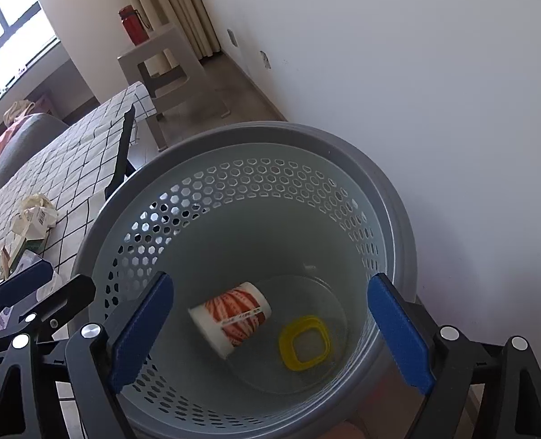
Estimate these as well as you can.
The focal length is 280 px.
In terms of distance to the camera, which is greater: the spot at <76, 60> or the spot at <461, 20>?
=> spot at <76, 60>
Can you tell how far the spot at <144, 157> is from the camera? Report lengths in inches. Just the number.
=> 45.4
Compared with the spot at <332, 238>, is the spot at <272, 235> farther from the camera? (yes/no)
=> Yes.
Determine whether the spot at <90, 71> is located at a distance greater than 100 inches from the camera. (yes/no)
=> No.
Is the camera more than 30 inches away from the spot at <50, 88>? (yes/no)
=> Yes.
